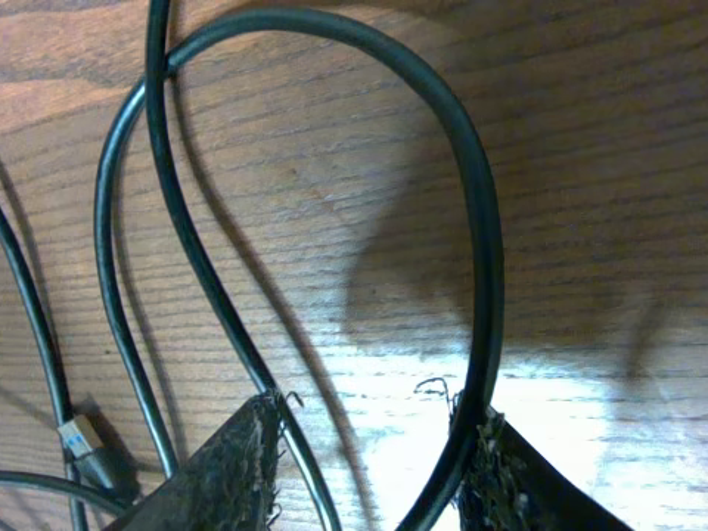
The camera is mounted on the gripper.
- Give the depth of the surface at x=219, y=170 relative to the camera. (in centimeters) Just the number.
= 12.4
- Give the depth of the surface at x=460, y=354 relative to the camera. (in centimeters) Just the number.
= 11.3
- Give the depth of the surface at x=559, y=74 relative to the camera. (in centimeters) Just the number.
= 9.3
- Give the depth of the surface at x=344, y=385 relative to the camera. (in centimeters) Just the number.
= 12.6
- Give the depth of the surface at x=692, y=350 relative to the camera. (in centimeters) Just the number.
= 9.6
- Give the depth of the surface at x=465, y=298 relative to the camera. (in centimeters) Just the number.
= 11.0
